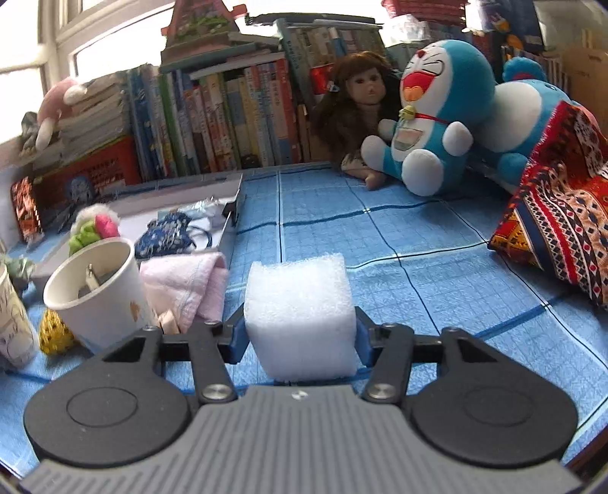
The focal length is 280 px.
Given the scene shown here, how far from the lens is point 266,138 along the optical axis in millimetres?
585

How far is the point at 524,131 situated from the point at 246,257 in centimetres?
37.7

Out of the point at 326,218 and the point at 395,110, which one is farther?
the point at 395,110

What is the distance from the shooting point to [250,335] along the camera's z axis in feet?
0.382

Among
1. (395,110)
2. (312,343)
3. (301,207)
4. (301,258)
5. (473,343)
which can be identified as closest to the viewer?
(473,343)

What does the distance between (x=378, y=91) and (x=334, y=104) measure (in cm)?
8.1

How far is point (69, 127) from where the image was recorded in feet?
1.446

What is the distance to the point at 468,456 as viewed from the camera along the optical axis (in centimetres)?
3.2

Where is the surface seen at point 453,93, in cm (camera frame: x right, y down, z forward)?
(18.8, -18.4, 27.7)

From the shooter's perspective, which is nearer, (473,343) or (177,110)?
(473,343)

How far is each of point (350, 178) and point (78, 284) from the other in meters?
0.421

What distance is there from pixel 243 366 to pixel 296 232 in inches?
7.08

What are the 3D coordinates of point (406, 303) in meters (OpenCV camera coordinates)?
(0.084, 0.048, 0.212)

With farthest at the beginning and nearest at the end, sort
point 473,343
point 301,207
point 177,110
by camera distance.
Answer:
point 177,110 > point 301,207 > point 473,343

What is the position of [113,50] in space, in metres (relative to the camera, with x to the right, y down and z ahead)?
(-0.575, -0.591, 0.571)

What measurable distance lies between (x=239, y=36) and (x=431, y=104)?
0.412 metres

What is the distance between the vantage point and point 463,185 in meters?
0.379

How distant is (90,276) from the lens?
0.144 metres

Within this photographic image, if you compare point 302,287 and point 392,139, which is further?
point 392,139

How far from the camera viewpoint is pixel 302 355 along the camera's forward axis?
121 mm

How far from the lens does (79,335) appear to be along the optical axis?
0.438 ft

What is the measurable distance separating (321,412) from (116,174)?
2.179ft

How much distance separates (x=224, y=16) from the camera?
47.4 centimetres
